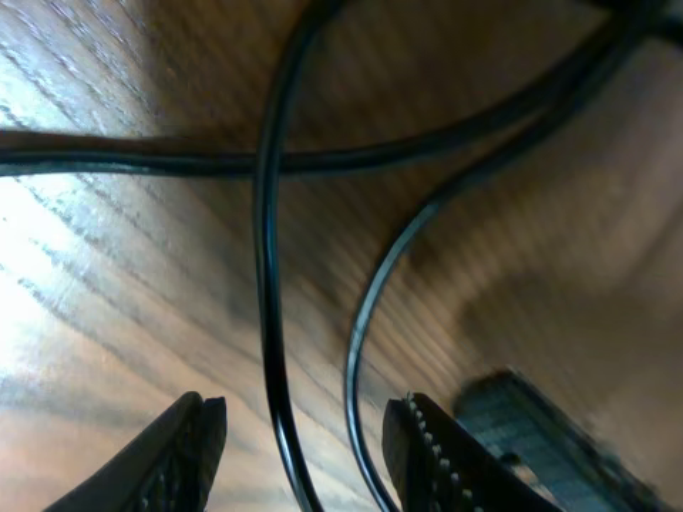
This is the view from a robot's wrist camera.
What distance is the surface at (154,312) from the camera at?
Somewhere near 103 mm.
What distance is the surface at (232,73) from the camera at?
Somewhere near 81 mm.
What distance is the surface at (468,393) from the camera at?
Somewhere near 117 mm.
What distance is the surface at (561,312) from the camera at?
Somewhere near 153 mm.
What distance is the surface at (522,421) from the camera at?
Somewhere near 108 mm.
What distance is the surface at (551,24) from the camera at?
Somewhere near 96 mm.
